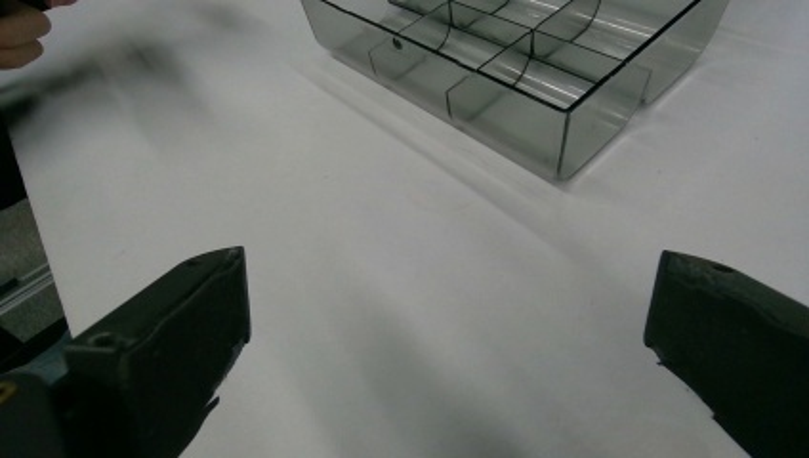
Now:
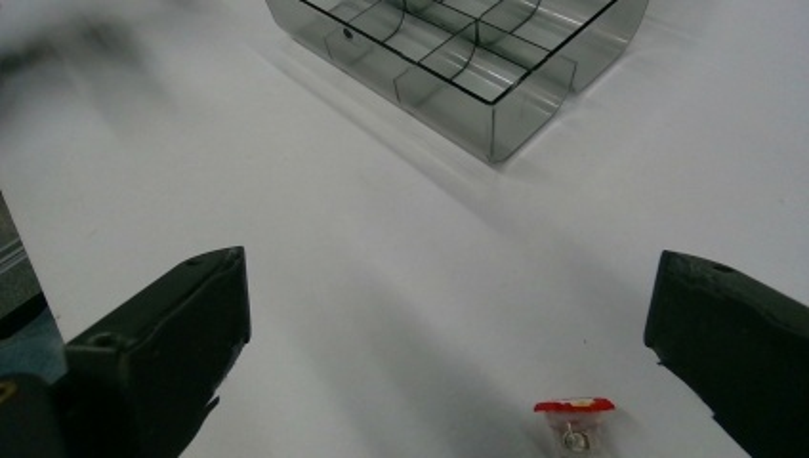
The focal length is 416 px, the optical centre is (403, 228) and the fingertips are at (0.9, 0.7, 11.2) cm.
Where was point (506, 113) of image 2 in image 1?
[579, 123]
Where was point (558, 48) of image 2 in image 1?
[634, 54]
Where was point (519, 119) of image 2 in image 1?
[591, 131]
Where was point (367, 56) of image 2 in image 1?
[415, 68]
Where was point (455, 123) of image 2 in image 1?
[514, 136]
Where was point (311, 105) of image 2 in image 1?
[353, 122]
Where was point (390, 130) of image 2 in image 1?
[437, 147]
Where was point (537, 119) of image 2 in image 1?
[605, 132]
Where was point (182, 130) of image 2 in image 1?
[219, 147]
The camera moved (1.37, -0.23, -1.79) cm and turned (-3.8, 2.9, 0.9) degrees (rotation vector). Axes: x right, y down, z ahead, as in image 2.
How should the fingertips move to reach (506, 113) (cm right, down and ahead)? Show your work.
Match in image 1: (579, 123)
Lens distortion: small
Corrected for the turn = (579, 123) rotated by (3.8, -2.9, -0.9) degrees = (556, 93)
Shift in x = 556 − 506 = 50 px
Pixels from centre = 556 − 403 = 153 px
Depth = (focal length × move right − pixels from centre × move ahead) ÷ shift = (416 × 1.37 − 153 × (-1.79)) ÷ 50 = (569.92 − (-273.87)) ÷ 50 = 843.79 ÷ 50 = 16.9 cm
Right of the camera = (x − centre x) × depth ÷ focal length = (506 − 403) × 16.9 ÷ 416 = 4.2 cm
Down from the camera = (y − centre y) × depth ÷ focal length = (113 − 228) × 16.9 ÷ 416 = -4.7 cm
Offset = (right, down, depth) − fingertips = (4.2, -4.7, 16.9) − (0.9, 0.7, 11.2) = (3.3, -5.4, 5.7) cm
Would closing now pinch that exact spot? no
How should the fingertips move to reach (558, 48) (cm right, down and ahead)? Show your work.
Match in image 1: (634, 54)
Lens distortion: small
Corrected for the turn = (634, 54) rotated by (3.8, -2.9, -0.9) degrees = (611, 22)
Shift in x = 611 − 558 = 53 px
Pixels from centre = 611 − 403 = 208 px
Depth = (focal length × move right − pixels from centre × move ahead) ÷ shift = (416 × 1.37 − 208 × (-1.79)) ÷ 53 = (569.92 − (-372.32)) ÷ 53 = 942.24 ÷ 53 = 17.8 cm
Right of the camera = (x − centre x) × depth ÷ focal length = (558 − 403) × 17.8 ÷ 416 = 6.6 cm
Down from the camera = (y − centre y) × depth ÷ focal length = (48 − 228) × 17.8 ÷ 416 = -7.7 cm
Offset = (right, down, depth) − fingertips = (6.6, -7.7, 17.8) − (0.9, 0.7, 11.2) = (5.7, -8.4, 6.6) cm
Would closing now pinch that exact spot? no
